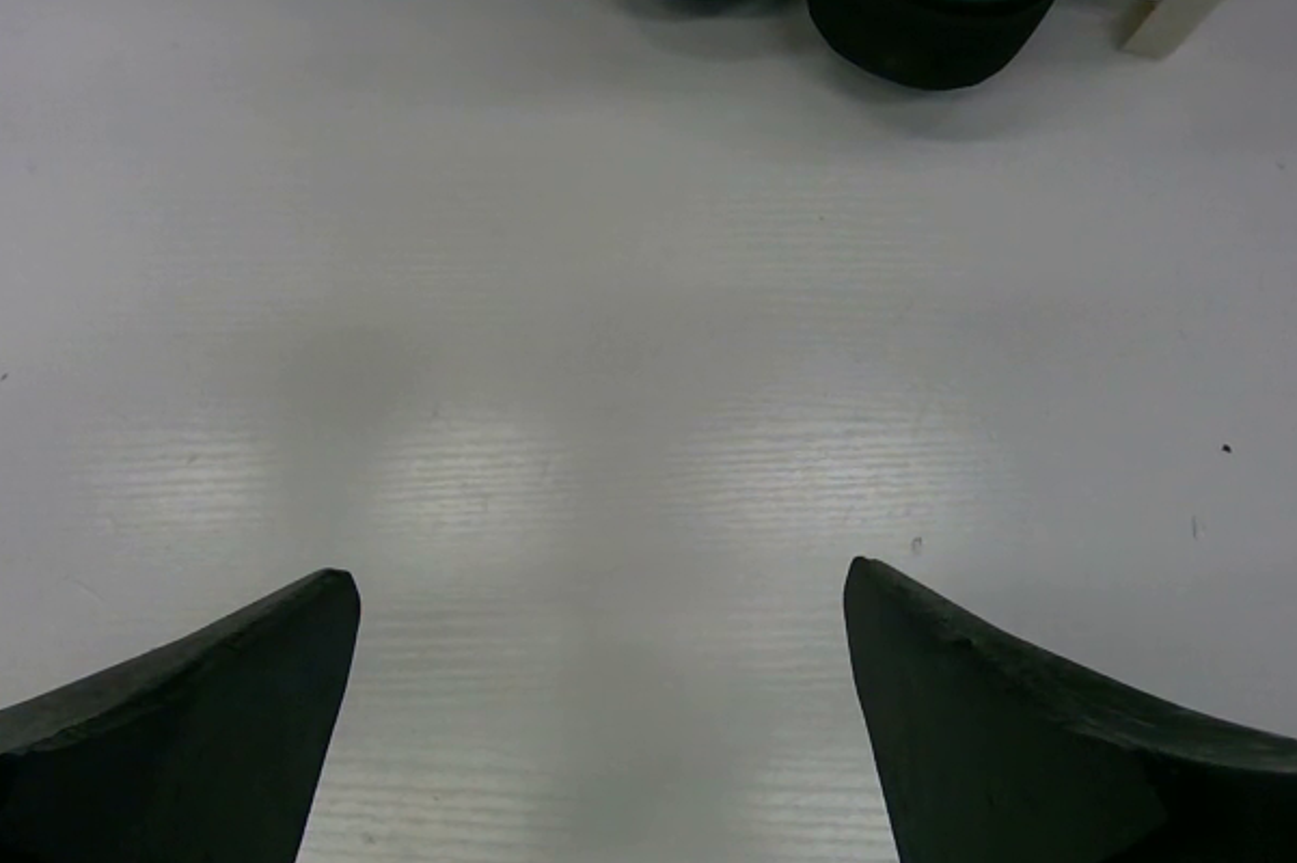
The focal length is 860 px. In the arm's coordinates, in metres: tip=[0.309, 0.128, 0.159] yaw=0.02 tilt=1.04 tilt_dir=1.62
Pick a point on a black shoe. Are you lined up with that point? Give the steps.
Black shoe: pixel (922, 42)
Where the gripper would land if lowered straight down: (633, 598)
Error right in the image ≈ 0.087 m
Error up in the image ≈ 0.154 m
Image right, in the arm's axes = (cos(yaw), sin(yaw)) = (cos(0.02), sin(0.02)) = (1.000, 0.020)
Image up, in the arm's axes = (-sin(yaw), cos(yaw)) = (-0.020, 1.000)
Move = error right · image right + error up · image up = 0.087 · (1.000, 0.020) + 0.154 · (-0.020, 1.000) = (0.084, 0.156) m
New position = tip + move = (0.309, 0.128) + (0.084, 0.156) = (0.393, 0.284) m
Length of the move = √(0.084² + 0.156²) = 0.177 m
Lined up (within 0.02 m)? 0.177 ≥ 0.02, so no
